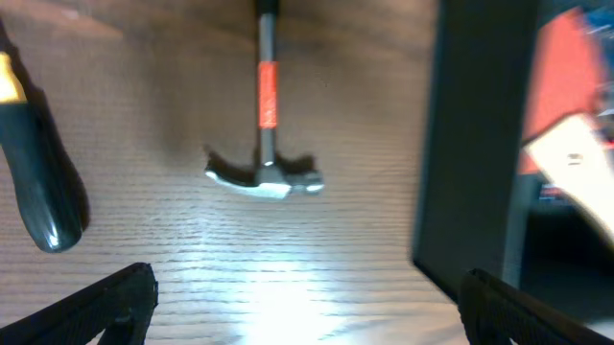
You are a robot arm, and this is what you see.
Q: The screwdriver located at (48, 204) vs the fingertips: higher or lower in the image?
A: higher
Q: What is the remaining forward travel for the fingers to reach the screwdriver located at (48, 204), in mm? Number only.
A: 60
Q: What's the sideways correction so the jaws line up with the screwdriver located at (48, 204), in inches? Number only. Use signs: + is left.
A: 5.1
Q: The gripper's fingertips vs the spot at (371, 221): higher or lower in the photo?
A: lower
